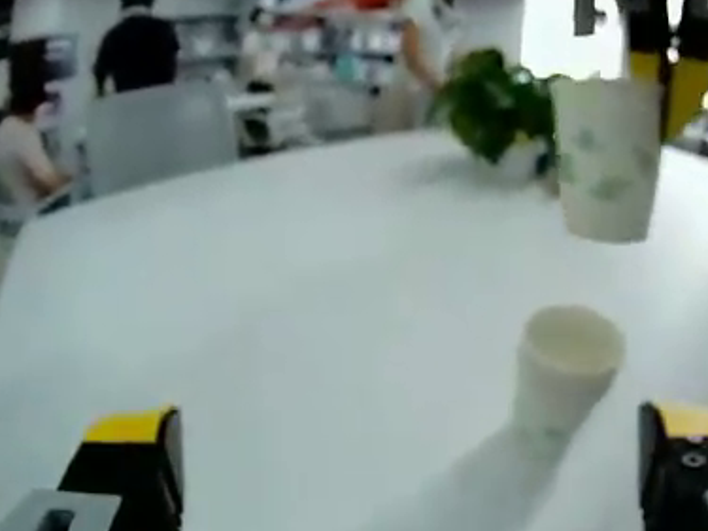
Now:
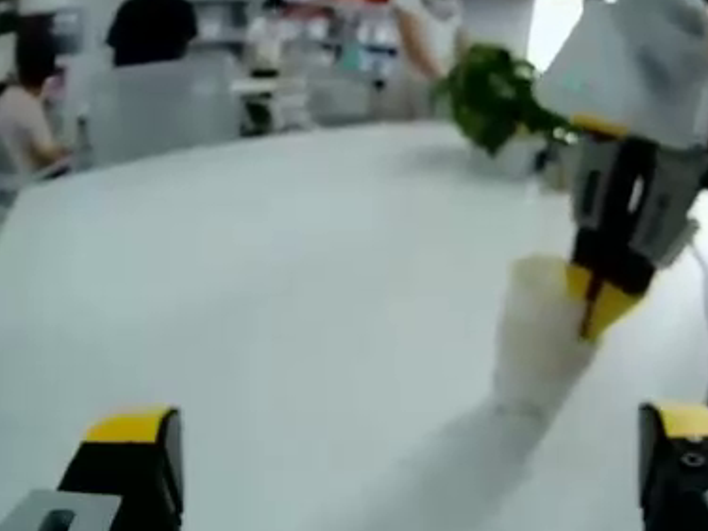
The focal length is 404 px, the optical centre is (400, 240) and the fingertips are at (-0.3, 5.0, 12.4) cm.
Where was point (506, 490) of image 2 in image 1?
[527, 513]
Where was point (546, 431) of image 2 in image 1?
[566, 449]
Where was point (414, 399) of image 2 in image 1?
[434, 426]
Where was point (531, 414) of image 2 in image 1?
[553, 436]
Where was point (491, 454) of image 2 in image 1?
[513, 478]
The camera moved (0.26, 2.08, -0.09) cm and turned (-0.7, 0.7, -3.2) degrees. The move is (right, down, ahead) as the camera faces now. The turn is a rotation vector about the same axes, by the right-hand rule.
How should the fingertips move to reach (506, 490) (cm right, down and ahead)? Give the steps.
In image 1: (527, 513)
Lens distortion: too large to triangulate
Depth by eye ≈ 23.4 cm
Right of the camera ≈ 7.4 cm
Down from the camera ≈ 17.3 cm
Offset = (right, down, depth) - fingertips = (7.4, 17.3, 23.4) - (-0.3, 5.0, 12.4) = (7.7, 12.3, 11.0) cm
Is that point where the fingertips would close? no
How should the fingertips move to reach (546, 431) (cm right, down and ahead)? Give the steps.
In image 1: (566, 449)
Lens distortion: too large to triangulate
Depth by eye ≈ 28.2 cm
Right of the camera ≈ 11.7 cm
Down from the camera ≈ 15.3 cm
Offset = (right, down, depth) - fingertips = (11.7, 15.3, 28.2) - (-0.3, 5.0, 12.4) = (12.0, 10.3, 15.8) cm
Is that point where the fingertips would close? no
